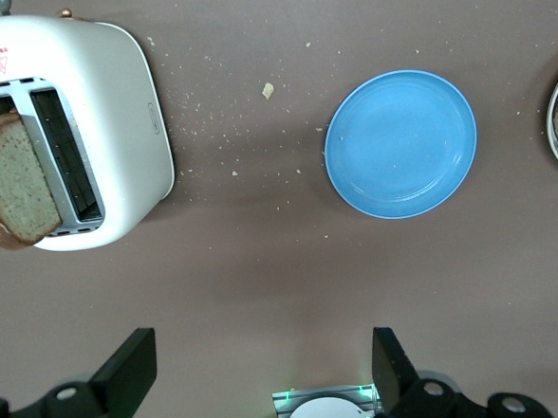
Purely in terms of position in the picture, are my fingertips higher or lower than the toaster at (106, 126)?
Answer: Lower
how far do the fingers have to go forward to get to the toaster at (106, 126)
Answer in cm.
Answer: 18.6 cm
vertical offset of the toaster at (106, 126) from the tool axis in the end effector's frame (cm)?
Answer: Up: 11.2 cm
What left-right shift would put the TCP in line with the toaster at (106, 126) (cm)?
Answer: Left: 15.9 cm
